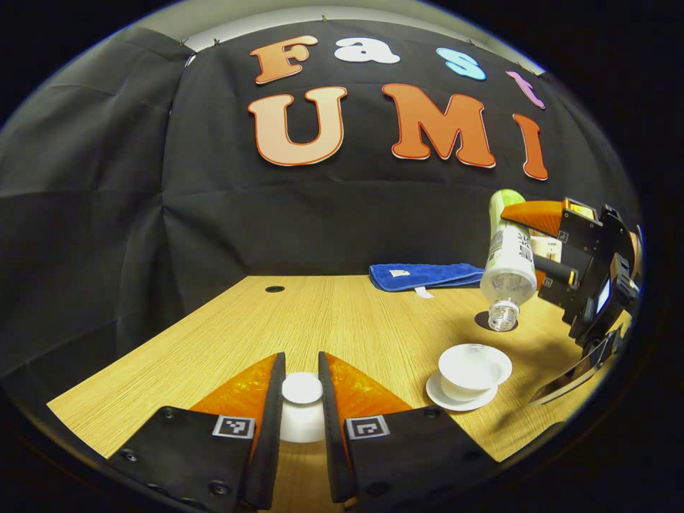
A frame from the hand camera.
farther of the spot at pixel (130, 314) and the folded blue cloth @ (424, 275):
The folded blue cloth @ (424, 275).
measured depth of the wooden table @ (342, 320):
0.45 m.
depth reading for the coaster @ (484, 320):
0.39 m.
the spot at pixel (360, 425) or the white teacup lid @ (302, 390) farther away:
The white teacup lid @ (302, 390).
